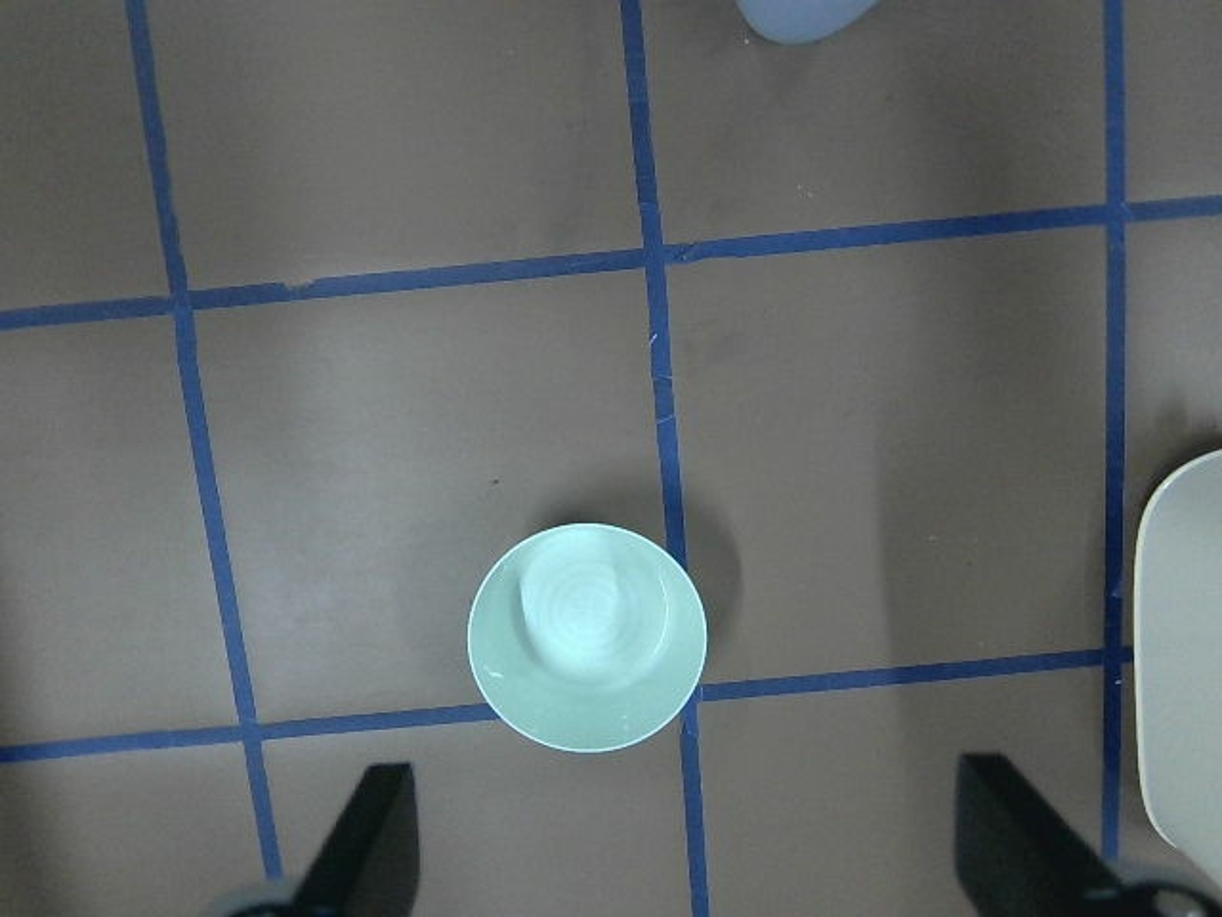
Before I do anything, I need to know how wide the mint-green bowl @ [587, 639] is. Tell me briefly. To grasp the mint-green bowl @ [587, 639], the gripper must open about 12.0 centimeters.
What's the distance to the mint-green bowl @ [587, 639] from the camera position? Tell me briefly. The depth of the mint-green bowl @ [587, 639] is 48.3 centimeters.
